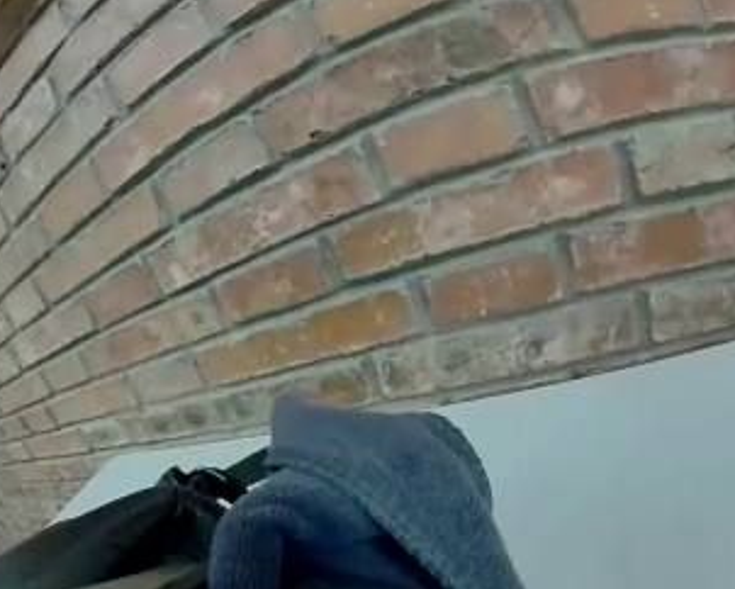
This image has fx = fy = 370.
At what distance from the camera does point 122,441 appear?
Depth: 42.8 cm.
Work out which of point 88,397 and the cloth at 371,487 is closer to the camera.
The cloth at 371,487 is closer to the camera.
please estimate depth for point 125,210
Approximately 32.4 cm.
How far is point 281,490 from me, looking through this camera?
Depth: 8.8 cm.
what's the real distance point 125,210 to the cloth at 371,487
roughly 36.5 cm
Depth reading at point 154,283?
Around 34.5 cm.
From the camera, how far is point 154,227?
Close to 32.7 cm.
Please report the distance between the lens and point 57,105.
Close to 29.2 cm.
